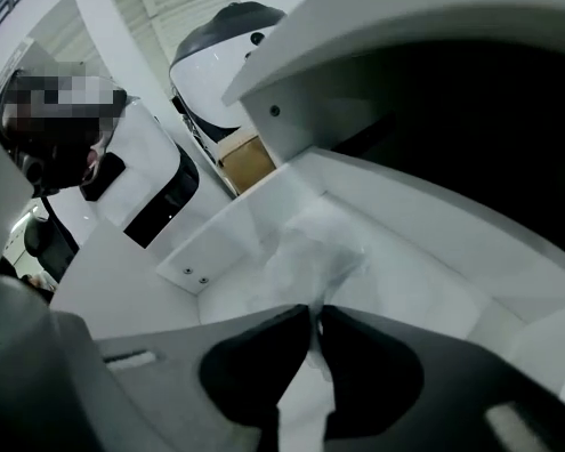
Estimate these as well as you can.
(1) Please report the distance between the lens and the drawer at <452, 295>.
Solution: 12.0 cm
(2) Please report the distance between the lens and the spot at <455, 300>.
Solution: 11.5 cm
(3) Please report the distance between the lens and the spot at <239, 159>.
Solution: 34.9 cm
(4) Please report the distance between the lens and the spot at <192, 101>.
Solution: 57.2 cm
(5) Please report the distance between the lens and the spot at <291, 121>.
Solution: 23.2 cm
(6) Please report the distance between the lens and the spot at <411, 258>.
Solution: 16.7 cm
